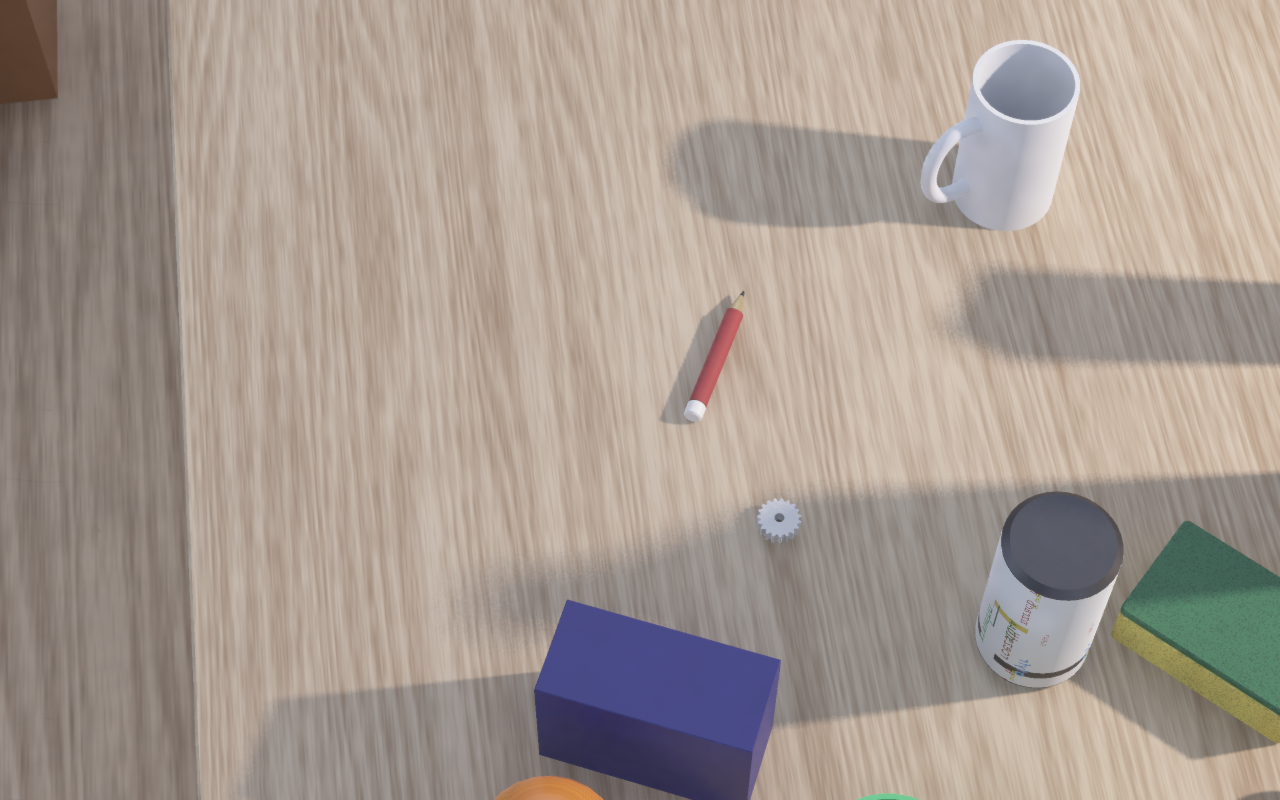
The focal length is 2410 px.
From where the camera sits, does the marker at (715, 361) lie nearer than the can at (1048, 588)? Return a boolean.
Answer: false
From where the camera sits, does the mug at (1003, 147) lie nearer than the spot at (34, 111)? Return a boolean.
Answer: true
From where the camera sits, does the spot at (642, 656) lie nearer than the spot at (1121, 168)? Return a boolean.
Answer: true
